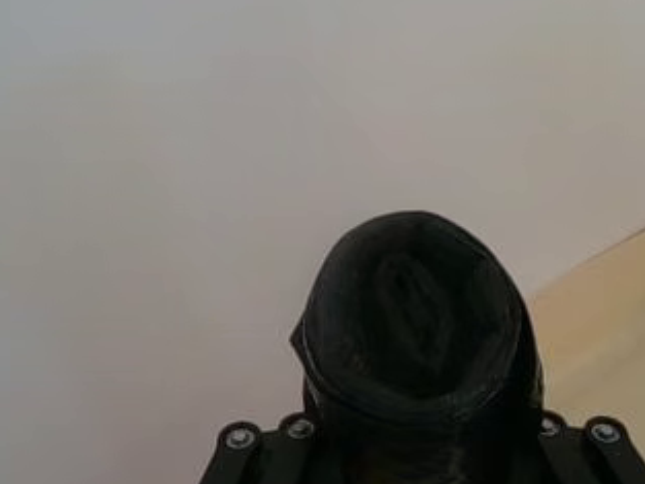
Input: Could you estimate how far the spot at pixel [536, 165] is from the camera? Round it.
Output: 50 cm
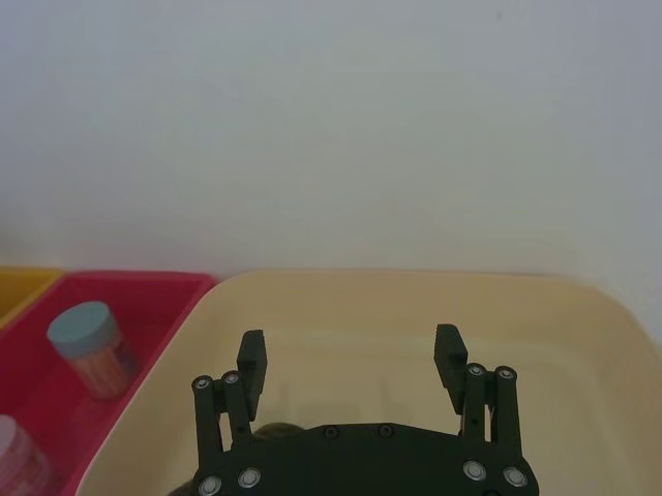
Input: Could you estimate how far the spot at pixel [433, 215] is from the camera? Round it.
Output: 35 cm
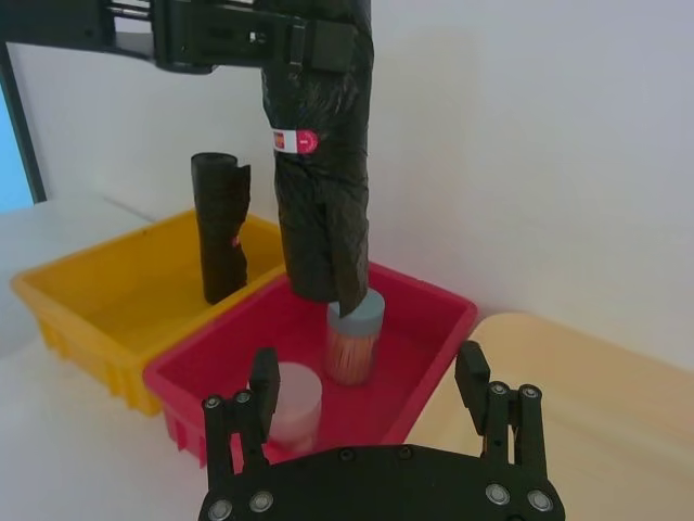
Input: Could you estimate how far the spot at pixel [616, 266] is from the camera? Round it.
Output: 36 cm
